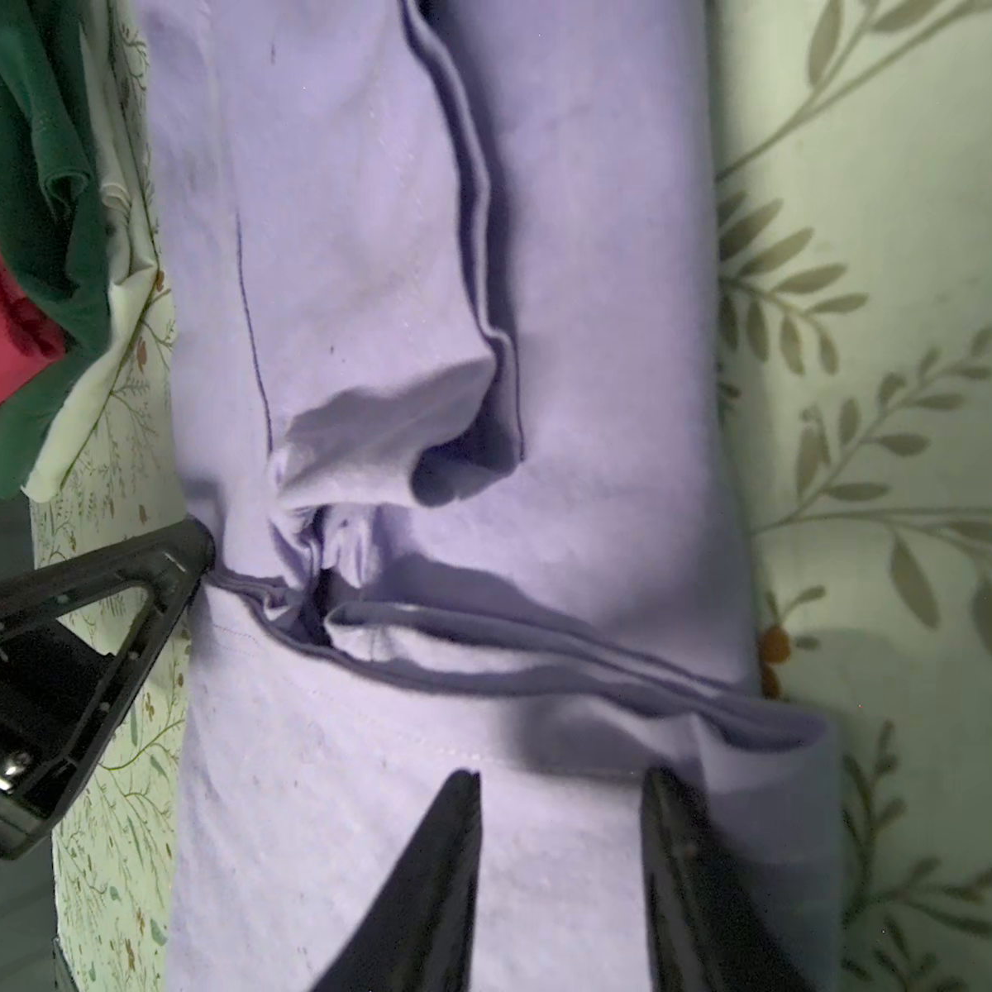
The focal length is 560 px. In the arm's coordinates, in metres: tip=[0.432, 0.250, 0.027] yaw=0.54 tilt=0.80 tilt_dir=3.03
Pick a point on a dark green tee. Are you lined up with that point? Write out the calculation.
Dark green tee: pixel (21, 39)
Going straight down, the gripper lands at: (578, 785)
Error right in the image ≈ -0.250 m
Error up in the image ≈ 0.217 m
Image right, in the arm's axes = (cos(yaw), sin(yaw)) = (cos(0.54), sin(0.54)) = (0.858, 0.514)
Image up, in the arm's axes = (-sin(yaw), cos(yaw)) = (-0.514, 0.858)
Move = error right * image right + error up * image up = -0.250 * (0.858, 0.514) + 0.217 * (-0.514, 0.858) = (-0.326, 0.058) m
Goal = tip + move = (0.432, 0.250) + (-0.326, 0.058) = (0.106, 0.308) m
Length of the move = sqrt((-0.326)^2 + 0.058^2) = 0.331 m
Lined up (within 0.02 m)? 0.331 >= 0.02, so no
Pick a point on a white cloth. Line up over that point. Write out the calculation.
White cloth: pixel (131, 253)
Going straight down, the gripper lands at: (578, 785)
Error right in the image ≈ -0.241 m
Error up in the image ≈ 0.143 m
Image right, in the arm's axes = (cos(yaw), sin(yaw)) = (cos(0.54), sin(0.54)) = (0.858, 0.514)
Image up, in the arm's axes = (-sin(yaw), cos(yaw)) = (-0.514, 0.858)
Move = error right * image right + error up * image up = -0.241 * (0.858, 0.514) + 0.143 * (-0.514, 0.858) = (-0.280, -0.001) m
Goal = tip + move = (0.432, 0.250) + (-0.280, -0.001) = (0.152, 0.249) m
Length of the move = sqrt((-0.280)^2 + (-0.001)^2) = 0.280 m
Already lined up (within 0.02 m)? 0.280 >= 0.02, so no
